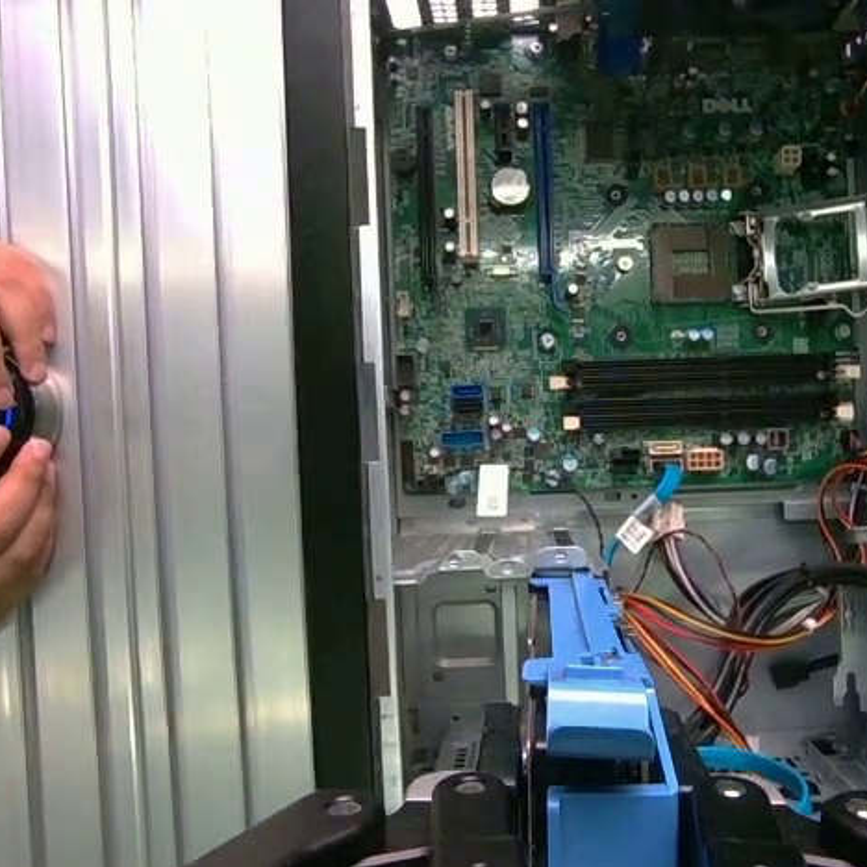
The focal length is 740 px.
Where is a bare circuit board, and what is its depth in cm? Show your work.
Location: (578, 347)
Edge pixels: (616, 74), (626, 486)
Apparent size = sqrt((626 - 616)^2 + (486 - 74)^2) = 412 px
Real size: about 21.8 cm
Depth = focal length * real size / apparent size = 740 * 21.8 / 412 = 39.2 cm
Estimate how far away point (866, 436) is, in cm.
38.6
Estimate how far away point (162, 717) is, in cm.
40.3
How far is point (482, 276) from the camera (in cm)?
38.6
